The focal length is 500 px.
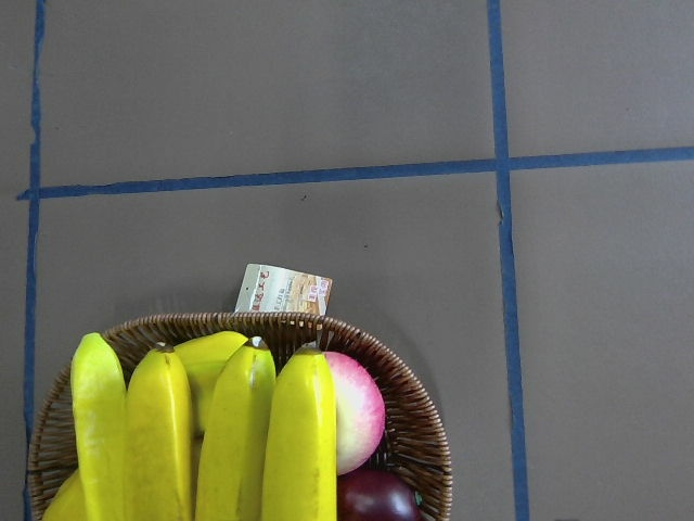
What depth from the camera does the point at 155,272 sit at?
42.6 cm

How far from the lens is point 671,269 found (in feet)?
1.241

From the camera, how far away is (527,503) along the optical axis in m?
0.377

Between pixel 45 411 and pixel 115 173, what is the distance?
0.201 m

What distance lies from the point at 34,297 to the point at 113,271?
3.02 inches

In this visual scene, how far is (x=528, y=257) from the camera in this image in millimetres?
391

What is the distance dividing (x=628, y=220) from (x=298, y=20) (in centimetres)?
31.4

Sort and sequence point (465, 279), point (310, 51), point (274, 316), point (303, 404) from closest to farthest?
point (303, 404), point (274, 316), point (465, 279), point (310, 51)

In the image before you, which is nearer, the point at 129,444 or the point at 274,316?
the point at 129,444

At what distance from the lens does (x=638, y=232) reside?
0.383 m

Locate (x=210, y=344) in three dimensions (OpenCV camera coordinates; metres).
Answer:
(-0.099, 0.062, 0.360)

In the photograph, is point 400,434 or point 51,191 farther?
point 51,191

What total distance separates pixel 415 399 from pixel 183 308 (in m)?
0.205

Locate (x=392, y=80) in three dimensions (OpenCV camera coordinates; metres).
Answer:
(0.036, -0.147, 0.415)

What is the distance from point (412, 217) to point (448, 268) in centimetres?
5.0

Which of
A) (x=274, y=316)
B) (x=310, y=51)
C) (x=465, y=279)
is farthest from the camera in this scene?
(x=310, y=51)

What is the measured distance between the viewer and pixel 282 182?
0.419 m

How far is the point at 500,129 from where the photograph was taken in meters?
0.401

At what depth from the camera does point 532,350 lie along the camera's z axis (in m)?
0.386

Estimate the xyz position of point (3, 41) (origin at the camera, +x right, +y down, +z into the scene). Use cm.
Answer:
(-31.9, -20.1, 46.1)

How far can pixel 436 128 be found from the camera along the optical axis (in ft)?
1.335

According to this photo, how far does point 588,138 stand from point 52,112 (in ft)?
1.502

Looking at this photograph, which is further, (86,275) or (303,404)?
(86,275)
